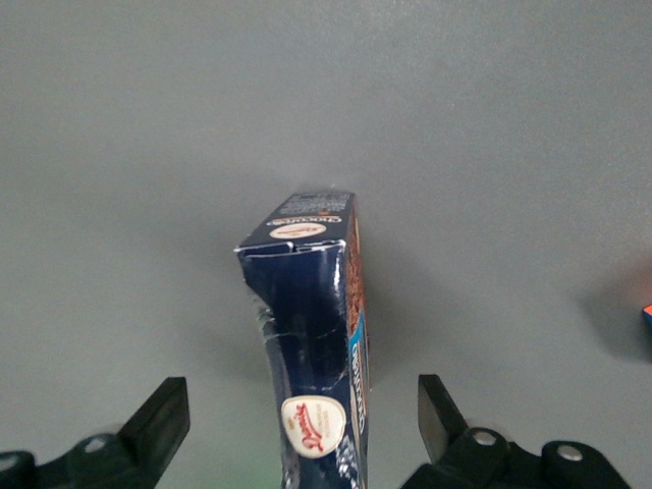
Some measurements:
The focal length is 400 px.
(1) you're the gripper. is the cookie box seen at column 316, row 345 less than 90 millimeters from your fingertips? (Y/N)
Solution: Y
